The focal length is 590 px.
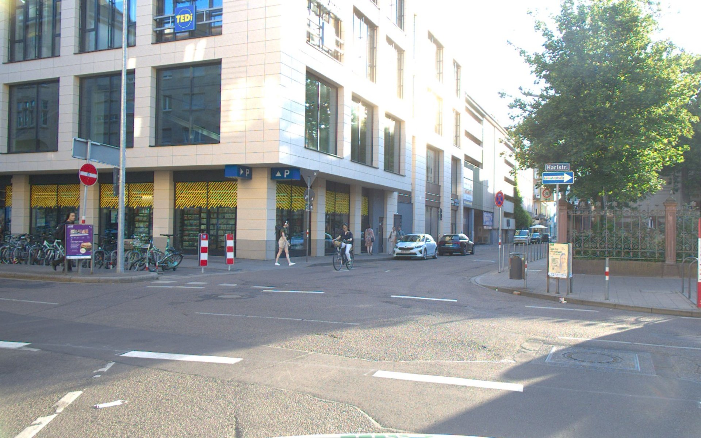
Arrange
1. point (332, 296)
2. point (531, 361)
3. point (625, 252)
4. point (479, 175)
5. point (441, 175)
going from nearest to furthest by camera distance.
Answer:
point (531, 361) < point (332, 296) < point (625, 252) < point (441, 175) < point (479, 175)

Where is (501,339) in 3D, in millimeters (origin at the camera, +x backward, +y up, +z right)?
(-8554, -1710, 2112)

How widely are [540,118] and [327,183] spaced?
11977mm

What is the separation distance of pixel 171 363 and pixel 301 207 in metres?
22.1

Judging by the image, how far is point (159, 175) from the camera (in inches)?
1086

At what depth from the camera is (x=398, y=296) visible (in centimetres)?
1463

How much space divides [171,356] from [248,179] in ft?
60.5

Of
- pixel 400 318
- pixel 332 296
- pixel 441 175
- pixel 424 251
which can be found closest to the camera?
pixel 400 318

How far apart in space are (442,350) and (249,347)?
2.48 meters

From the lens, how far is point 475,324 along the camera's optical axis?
9813mm

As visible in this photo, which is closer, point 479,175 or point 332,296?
point 332,296

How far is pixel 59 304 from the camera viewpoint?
12.7 m

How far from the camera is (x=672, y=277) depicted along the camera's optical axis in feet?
63.9

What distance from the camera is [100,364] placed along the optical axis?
6.75 meters

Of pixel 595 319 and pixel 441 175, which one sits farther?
pixel 441 175

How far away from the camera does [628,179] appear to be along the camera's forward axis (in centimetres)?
2121

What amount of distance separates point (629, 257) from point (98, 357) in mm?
18373

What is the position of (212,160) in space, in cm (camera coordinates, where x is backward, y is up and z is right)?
(-2481, 222, -604)

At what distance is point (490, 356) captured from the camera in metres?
7.28

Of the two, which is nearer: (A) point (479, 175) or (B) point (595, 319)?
(B) point (595, 319)

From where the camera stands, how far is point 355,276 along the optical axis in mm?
21008

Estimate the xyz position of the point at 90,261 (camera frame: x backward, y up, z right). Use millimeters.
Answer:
(-15567, -1150, -7024)

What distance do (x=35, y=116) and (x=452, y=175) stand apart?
42.2m
